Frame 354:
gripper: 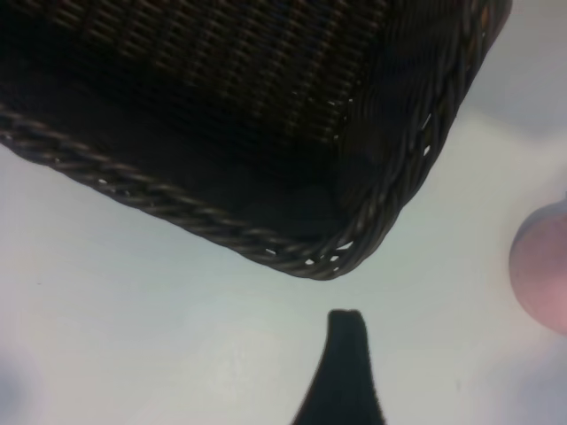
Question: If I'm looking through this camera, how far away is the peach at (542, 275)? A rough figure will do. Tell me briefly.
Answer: Roughly 20 centimetres.

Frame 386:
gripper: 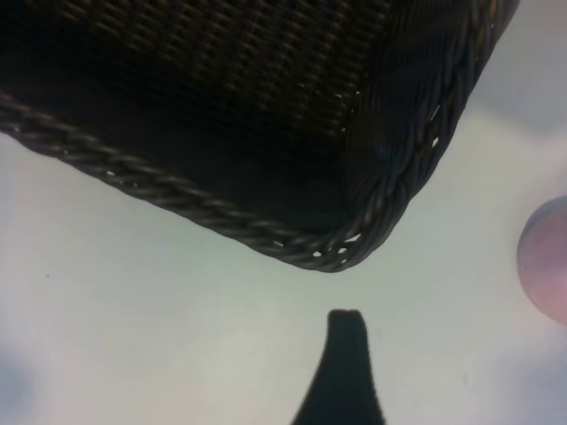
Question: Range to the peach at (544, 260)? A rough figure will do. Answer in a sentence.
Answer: The depth is 20 centimetres.

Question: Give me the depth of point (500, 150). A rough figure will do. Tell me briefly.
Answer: Maybe 22 centimetres.

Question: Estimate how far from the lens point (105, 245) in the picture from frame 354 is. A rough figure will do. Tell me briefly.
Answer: Estimated at 24 centimetres.

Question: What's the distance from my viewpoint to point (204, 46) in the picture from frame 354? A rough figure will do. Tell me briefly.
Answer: 23 centimetres or so.

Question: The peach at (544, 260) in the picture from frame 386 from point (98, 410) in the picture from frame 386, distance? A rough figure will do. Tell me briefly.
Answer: Approximately 23 centimetres.

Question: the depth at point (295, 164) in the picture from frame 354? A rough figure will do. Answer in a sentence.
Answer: I'd say 22 centimetres.

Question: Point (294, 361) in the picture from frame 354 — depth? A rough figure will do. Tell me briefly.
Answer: Looks like 23 centimetres.

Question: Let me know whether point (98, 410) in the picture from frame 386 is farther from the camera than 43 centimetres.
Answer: Nope.

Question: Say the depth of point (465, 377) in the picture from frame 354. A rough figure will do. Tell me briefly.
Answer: 22 centimetres.

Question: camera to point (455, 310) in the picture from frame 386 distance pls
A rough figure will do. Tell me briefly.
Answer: Looks like 22 centimetres.

